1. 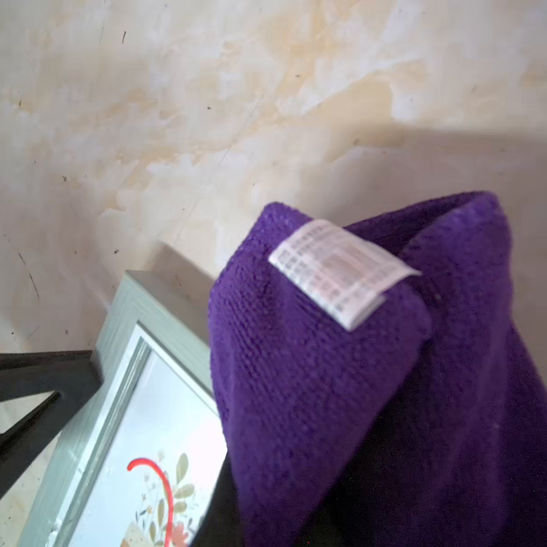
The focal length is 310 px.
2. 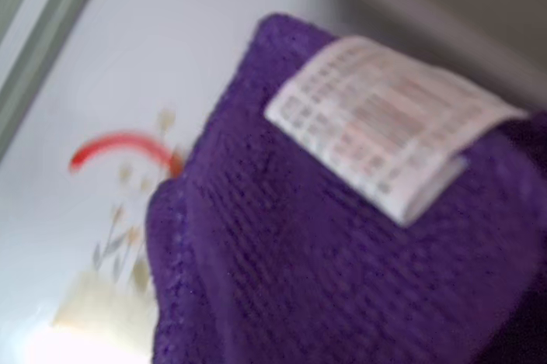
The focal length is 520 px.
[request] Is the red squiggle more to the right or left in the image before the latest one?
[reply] left
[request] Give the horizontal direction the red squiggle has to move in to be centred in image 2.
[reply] right
